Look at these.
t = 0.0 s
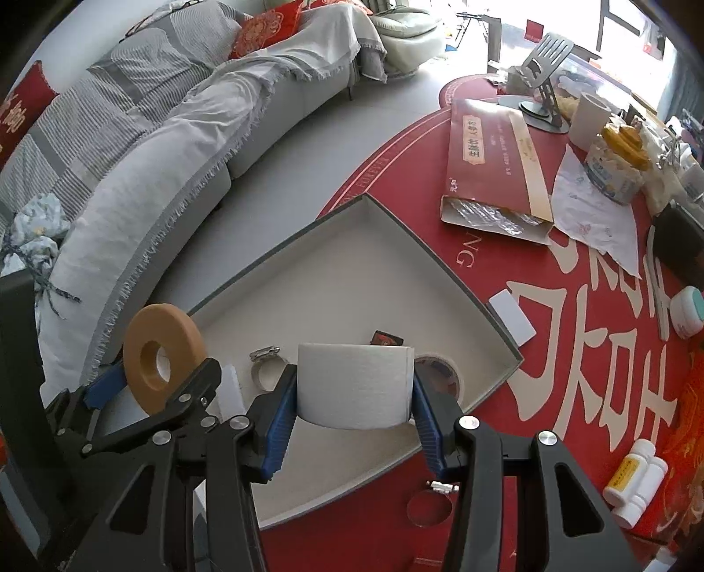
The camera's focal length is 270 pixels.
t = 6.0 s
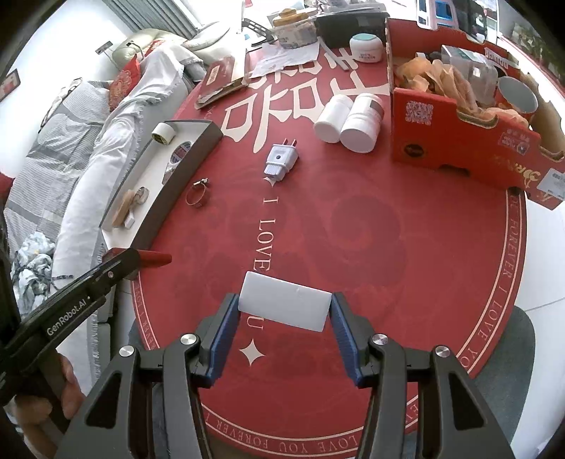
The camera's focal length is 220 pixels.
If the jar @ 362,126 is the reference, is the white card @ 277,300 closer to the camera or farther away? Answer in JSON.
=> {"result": "closer"}
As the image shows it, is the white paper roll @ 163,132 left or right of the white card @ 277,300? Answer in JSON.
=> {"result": "left"}
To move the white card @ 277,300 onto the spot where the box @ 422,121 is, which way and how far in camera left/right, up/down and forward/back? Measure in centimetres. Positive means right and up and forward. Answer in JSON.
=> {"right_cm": 11.8, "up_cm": 13.0, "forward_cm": 1.9}
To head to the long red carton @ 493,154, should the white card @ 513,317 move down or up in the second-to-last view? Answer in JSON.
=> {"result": "up"}
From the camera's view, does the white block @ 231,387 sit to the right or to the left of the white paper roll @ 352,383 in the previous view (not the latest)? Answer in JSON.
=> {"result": "left"}
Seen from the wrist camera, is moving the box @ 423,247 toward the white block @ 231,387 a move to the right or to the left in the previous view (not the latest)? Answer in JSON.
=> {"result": "left"}
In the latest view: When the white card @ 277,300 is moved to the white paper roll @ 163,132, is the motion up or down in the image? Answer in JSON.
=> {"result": "up"}
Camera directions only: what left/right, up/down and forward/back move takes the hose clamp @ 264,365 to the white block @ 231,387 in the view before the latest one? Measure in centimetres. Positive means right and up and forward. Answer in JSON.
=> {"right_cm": -3.1, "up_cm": -2.1, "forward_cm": -0.8}
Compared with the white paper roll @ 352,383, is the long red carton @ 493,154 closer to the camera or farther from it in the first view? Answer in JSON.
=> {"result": "farther"}
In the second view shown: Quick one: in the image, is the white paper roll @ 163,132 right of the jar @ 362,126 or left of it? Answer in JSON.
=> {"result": "left"}
